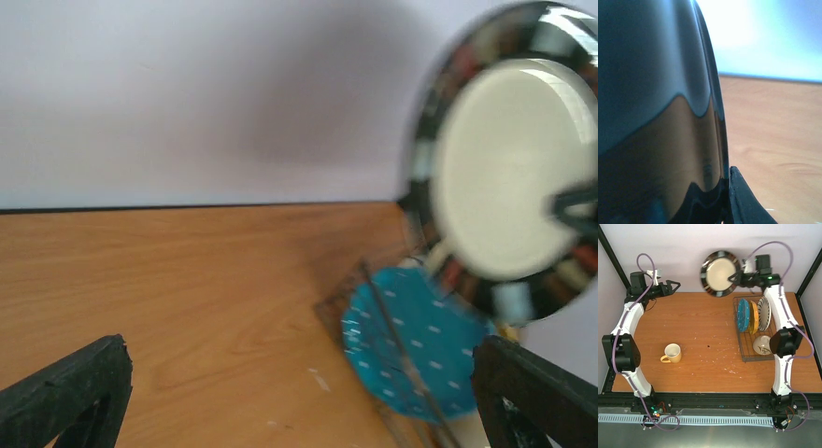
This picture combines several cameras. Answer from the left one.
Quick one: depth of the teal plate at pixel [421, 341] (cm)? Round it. 46 centimetres
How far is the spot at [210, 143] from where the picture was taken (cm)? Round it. 42 centimetres
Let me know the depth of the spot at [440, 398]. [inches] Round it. 18 inches
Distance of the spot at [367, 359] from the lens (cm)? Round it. 51 centimetres
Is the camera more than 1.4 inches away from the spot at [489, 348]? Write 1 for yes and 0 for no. 1
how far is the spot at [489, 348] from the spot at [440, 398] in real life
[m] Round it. 0.43 metres
